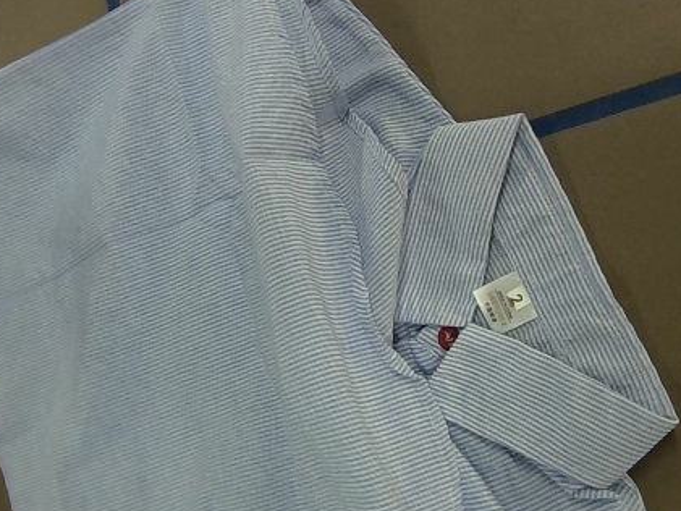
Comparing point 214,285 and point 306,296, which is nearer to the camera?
point 306,296

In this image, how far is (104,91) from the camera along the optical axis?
1.439ft

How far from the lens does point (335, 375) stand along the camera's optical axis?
12.87 inches

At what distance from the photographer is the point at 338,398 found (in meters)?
0.325

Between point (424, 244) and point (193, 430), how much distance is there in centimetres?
16.2

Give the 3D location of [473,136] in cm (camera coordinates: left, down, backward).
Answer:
(-6.4, -5.7, -36.2)

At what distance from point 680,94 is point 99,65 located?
12.34 inches

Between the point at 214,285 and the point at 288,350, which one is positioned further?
the point at 214,285

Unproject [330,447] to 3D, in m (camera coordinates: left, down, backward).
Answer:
(0.004, 0.084, -0.323)

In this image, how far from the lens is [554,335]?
343 mm

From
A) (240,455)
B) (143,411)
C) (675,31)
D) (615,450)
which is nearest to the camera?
(615,450)

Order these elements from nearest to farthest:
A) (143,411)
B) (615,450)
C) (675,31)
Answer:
1. (615,450)
2. (675,31)
3. (143,411)

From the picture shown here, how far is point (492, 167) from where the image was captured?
35.6cm

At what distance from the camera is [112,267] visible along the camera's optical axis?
0.426 meters

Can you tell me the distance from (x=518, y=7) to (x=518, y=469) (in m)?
0.227

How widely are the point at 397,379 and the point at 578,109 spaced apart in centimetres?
15.7

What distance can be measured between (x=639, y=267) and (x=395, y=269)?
114 mm

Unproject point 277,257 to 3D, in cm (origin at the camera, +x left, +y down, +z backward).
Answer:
(2.8, 0.1, -33.8)

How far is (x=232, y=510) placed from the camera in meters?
0.388

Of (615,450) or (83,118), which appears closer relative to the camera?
(615,450)

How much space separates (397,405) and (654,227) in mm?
145

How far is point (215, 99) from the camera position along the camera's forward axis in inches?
15.36

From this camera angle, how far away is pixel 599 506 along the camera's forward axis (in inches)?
12.99
